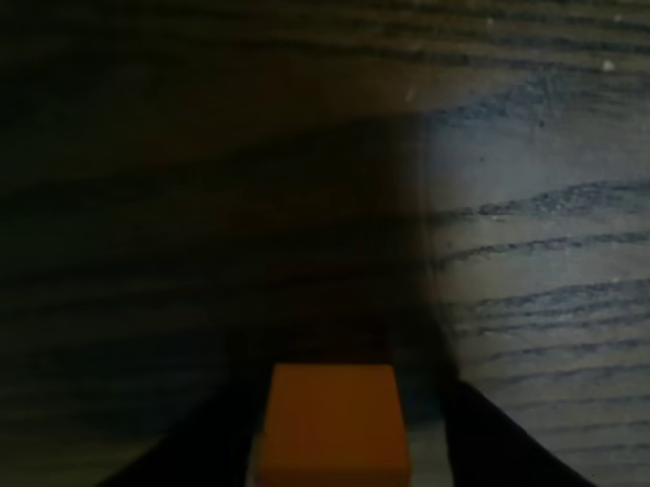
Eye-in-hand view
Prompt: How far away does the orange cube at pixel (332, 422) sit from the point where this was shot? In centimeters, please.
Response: 8.0 cm

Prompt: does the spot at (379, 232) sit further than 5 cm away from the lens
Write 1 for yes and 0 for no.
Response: 1

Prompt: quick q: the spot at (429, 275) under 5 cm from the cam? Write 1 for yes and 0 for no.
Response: 0

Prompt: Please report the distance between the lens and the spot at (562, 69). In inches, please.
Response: 2.8 in

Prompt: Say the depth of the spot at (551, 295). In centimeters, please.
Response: 8.7 cm

